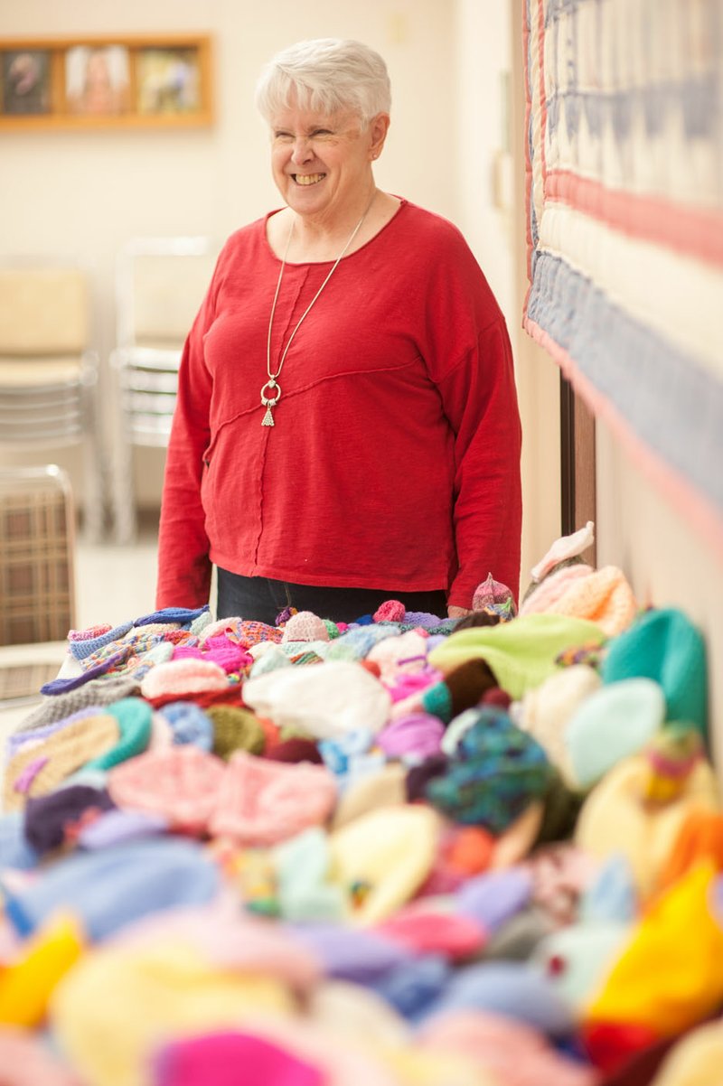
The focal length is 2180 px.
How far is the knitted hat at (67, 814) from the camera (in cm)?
227.5
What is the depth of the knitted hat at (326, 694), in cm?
246.7
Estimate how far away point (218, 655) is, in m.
2.693
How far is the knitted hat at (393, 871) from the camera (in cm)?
218.4
